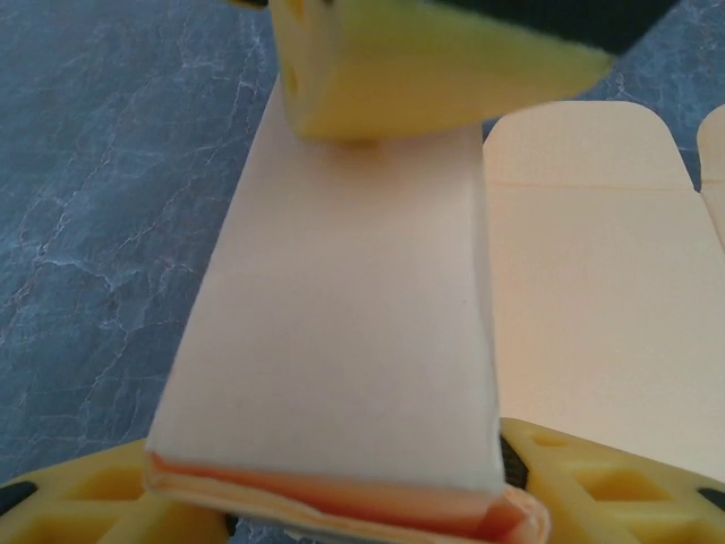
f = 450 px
**Question:** Estimate, in the real 3D scene, the distance from the surface at (631, 388) to the surface at (452, 329).
**Answer:** Approximately 11.9 cm.

**Question:** camera to the surface at (153, 502) distance pls
**Answer:** Approximately 5.9 cm.

**Question:** Find the distance between the surface at (452, 254) and the camera.
**Answer:** Approximately 6.9 cm.

